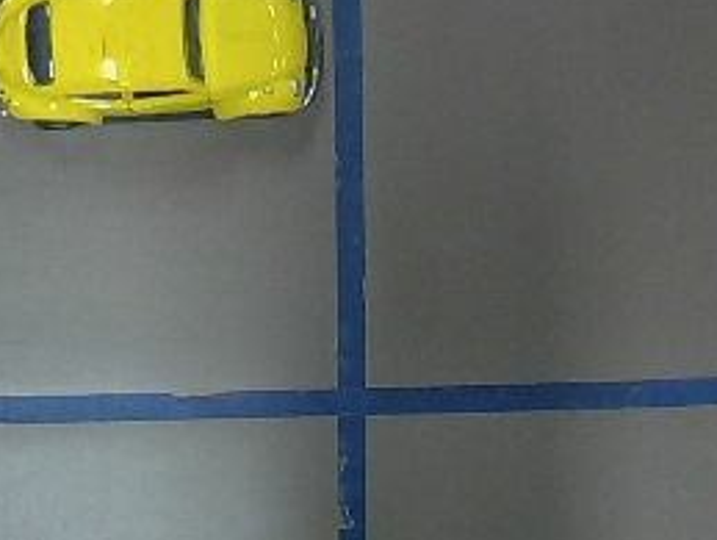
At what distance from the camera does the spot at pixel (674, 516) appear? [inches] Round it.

19 inches

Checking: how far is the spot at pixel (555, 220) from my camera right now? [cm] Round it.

47 centimetres

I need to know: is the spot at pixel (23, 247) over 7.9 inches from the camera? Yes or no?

yes

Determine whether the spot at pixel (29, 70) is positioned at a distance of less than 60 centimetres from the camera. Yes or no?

yes

